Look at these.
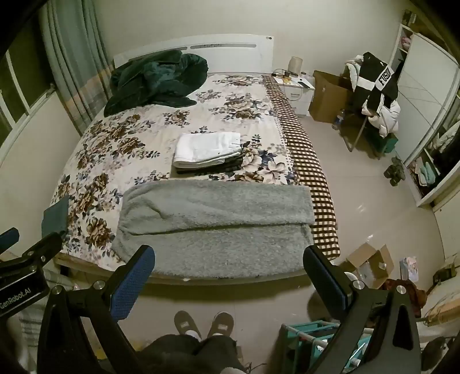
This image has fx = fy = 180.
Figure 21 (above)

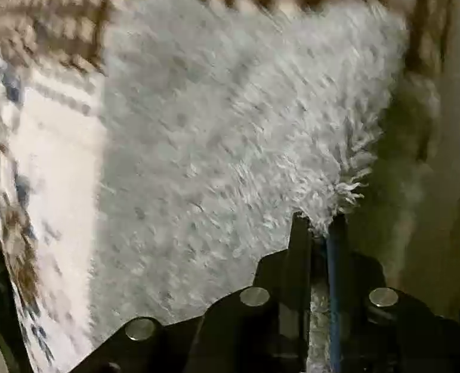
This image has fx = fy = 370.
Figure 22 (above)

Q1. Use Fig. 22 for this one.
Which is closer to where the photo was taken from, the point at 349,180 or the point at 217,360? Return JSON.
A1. {"answer": "point at 217,360"}

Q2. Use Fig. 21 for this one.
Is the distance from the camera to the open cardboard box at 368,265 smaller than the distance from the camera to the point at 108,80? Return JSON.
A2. {"answer": true}

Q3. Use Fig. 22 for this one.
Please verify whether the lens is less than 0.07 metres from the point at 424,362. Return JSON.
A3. {"answer": true}

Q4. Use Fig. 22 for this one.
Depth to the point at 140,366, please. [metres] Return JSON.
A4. {"answer_m": 0.061}

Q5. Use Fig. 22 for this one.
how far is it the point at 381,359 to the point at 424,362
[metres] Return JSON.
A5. {"answer_m": 0.009}

